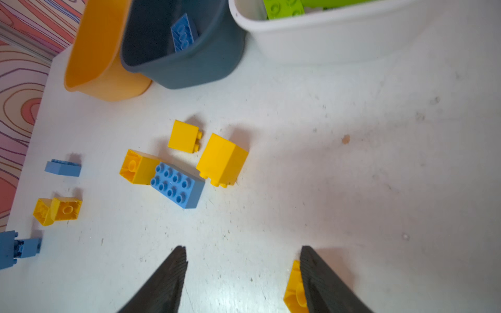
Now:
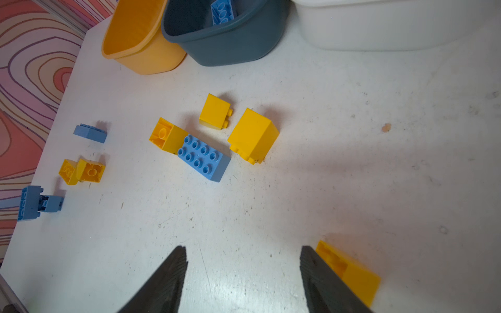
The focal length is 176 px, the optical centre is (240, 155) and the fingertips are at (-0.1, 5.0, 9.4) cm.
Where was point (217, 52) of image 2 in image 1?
[180, 76]
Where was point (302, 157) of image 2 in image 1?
[272, 175]
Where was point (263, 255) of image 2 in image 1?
[244, 280]
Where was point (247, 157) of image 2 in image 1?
[216, 184]
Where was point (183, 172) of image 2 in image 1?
[159, 201]
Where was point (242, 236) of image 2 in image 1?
[222, 262]
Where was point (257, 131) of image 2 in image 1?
[224, 155]
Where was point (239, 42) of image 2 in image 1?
[200, 67]
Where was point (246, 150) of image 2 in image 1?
[215, 177]
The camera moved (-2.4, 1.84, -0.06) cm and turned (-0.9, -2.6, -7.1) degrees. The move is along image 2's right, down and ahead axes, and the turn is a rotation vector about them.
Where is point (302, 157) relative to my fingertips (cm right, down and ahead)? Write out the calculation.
Match in image 1: (272, 175)
Lens distortion: small
With the camera's turn undone = (272, 175) rotated by (0.9, 2.6, 7.1) degrees = (278, 177)
Parallax in x = 278 − 302 = -24 px
Pixels from centre = 278 − 240 = 38 px
Depth = (focal length × move right − pixels from centre × move ahead) / parallax = (176 × (-2.4) − 38 × (-0.06)) / (-24) = (-422.4 − (-2.28)) / (-24) = -420.12 / (-24) = 17.5 cm
Right of the camera = (x − centre x) × depth / focal length = (302 − 240) × 17.5 / 176 = 6.2 cm
Down from the camera = (y − centre y) × depth / focal length = (157 − 155) × 17.5 / 176 = 0.2 cm
Offset = (right, down, depth) − fingertips = (6.2, 0.2, 17.5) − (-0.1, 5.0, 9.4) = (6.3, -4.8, 8.1) cm
Between the fingers? no
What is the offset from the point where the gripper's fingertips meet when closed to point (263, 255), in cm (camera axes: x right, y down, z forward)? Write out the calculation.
Match in image 1: (244, 280)
Lens distortion: small
With the camera's turn undone = (244, 280) rotated by (0.9, 2.6, 7.1) degrees = (237, 276)
Parallax in x = 237 − 263 = -26 px
Pixels from centre = 237 − 240 = -3 px
Depth = (focal length × move right − pixels from centre × move ahead) / parallax = (176 × (-2.4) − (-3) × (-0.06)) / (-26) = (-422.4 − 0.18) / (-26) = -422.58 / (-26) = 16.3 cm
Right of the camera ≈ 2.1 cm
Down from the camera ≈ 8.7 cm
Offset = (right, down, depth) − fingertips = (2.1, 8.7, 16.3) − (-0.1, 5.0, 9.4) = (2.2, 3.7, 6.9) cm
Between the fingers? no
